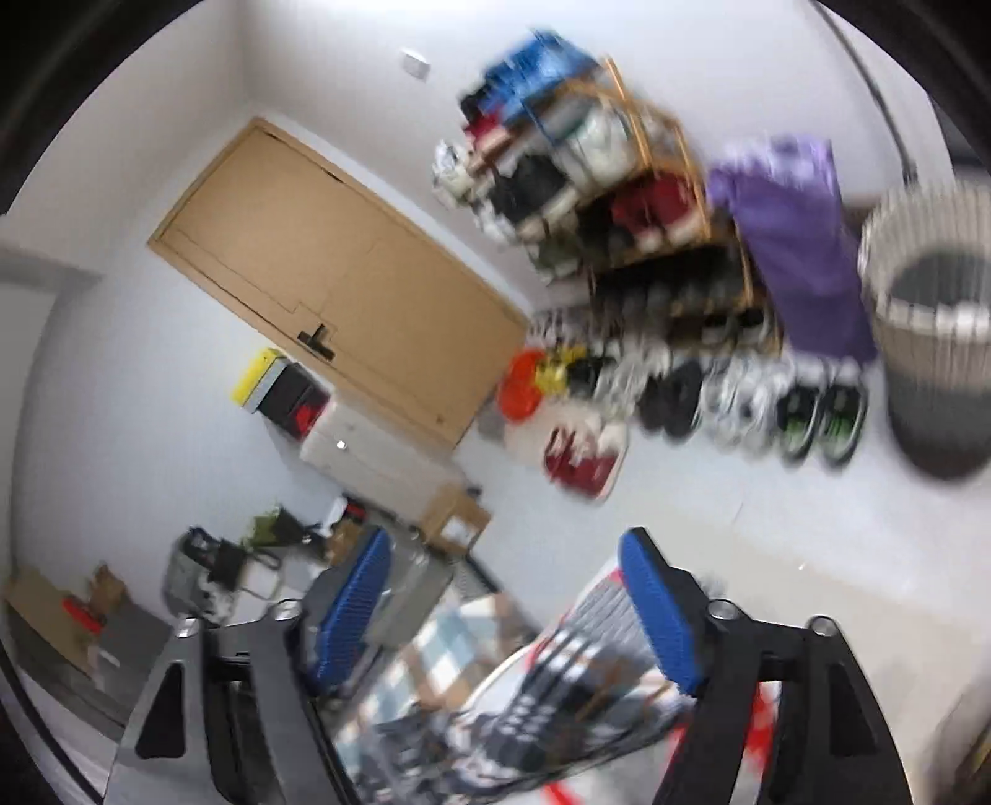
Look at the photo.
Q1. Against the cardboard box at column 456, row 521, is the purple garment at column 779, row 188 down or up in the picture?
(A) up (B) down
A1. (A) up

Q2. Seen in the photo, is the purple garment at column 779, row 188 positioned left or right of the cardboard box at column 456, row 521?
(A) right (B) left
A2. (A) right

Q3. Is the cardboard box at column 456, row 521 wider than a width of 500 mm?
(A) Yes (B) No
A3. (B) No

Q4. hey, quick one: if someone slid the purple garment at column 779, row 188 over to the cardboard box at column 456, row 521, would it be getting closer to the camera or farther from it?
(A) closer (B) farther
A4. (B) farther

